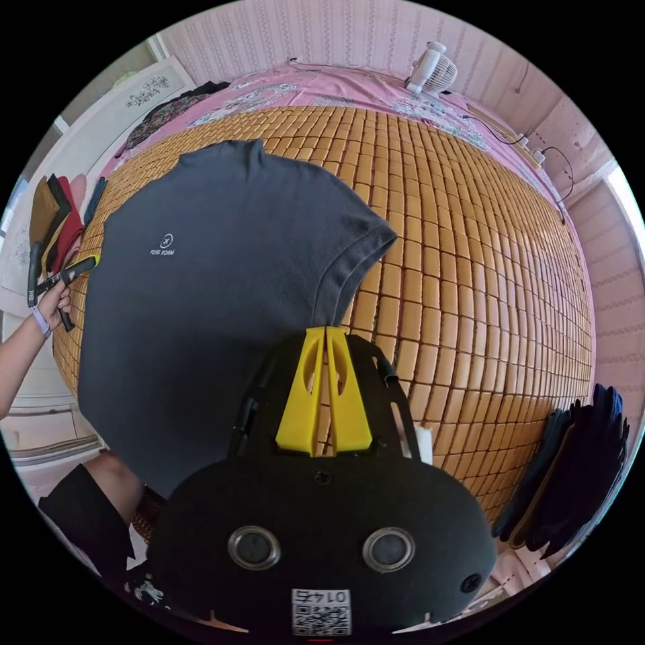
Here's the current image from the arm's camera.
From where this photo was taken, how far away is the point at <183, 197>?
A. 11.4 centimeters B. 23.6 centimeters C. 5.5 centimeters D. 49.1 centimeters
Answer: B
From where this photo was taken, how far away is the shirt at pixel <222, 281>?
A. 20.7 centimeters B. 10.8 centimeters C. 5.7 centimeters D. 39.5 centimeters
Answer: A
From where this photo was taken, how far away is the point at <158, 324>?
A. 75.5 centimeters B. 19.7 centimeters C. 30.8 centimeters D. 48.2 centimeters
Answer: B
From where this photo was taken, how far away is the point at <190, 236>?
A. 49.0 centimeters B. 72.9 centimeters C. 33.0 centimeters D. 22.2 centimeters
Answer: D
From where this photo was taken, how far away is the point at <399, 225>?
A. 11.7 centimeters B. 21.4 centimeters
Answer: B
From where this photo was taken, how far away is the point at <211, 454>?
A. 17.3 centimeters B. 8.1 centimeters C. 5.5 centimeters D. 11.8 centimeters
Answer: A
